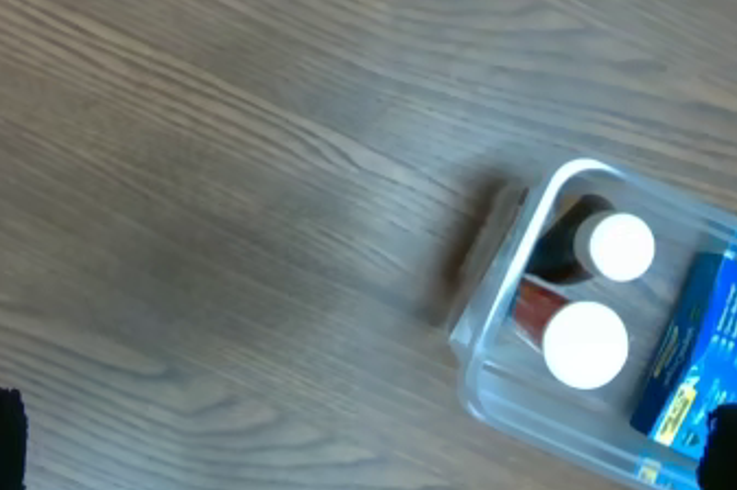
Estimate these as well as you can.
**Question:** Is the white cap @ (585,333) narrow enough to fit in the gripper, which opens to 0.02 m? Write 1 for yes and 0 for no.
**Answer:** 0

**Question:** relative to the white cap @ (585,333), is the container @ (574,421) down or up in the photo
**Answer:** Down.

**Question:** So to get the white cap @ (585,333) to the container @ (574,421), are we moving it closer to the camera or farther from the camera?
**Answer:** Farther.

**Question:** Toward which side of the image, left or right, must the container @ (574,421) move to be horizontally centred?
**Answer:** Left.

